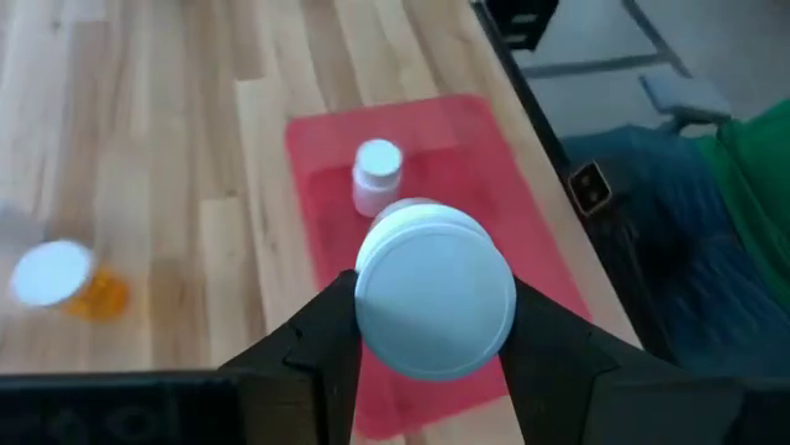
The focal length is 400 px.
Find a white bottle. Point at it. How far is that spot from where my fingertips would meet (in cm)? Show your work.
Where the fingertips would meet: at (435, 297), depth ≈ 11.0 cm
White bottle: at (379, 158), depth ≈ 32.5 cm
Forward = object depth - fingertip depth = 32.5 - 11.0 = 21.5 cm
Right of the fingertips ≈ -2.5 cm
Down from the fingertips ≈ -7.4 cm
Straight-line distance = sqrt(forward^2 + right^2 + down^2) = sqrt(21.5^2 + (-2.5)^2 + (-7.4)^2) = 22.9 cm
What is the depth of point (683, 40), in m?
2.049
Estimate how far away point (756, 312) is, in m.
0.599
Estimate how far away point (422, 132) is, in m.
0.433
